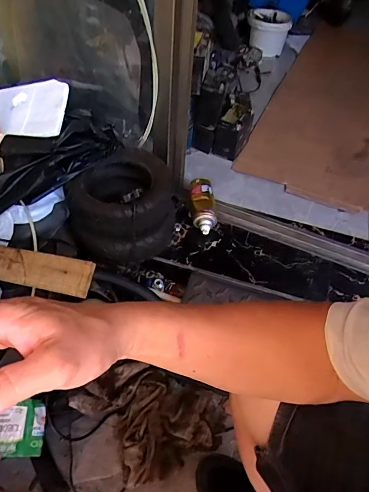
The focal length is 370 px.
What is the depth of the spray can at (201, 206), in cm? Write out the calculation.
Endpoints: (199, 178), (206, 235)
Real size ≈ 16.1 cm
Apparent size = sqrt((206 - 199)^2 + (235 - 178)^2) = 57 px
Depth = focal length * real size / apparent size = 370 * 16.1 / 57 = 104.5 cm
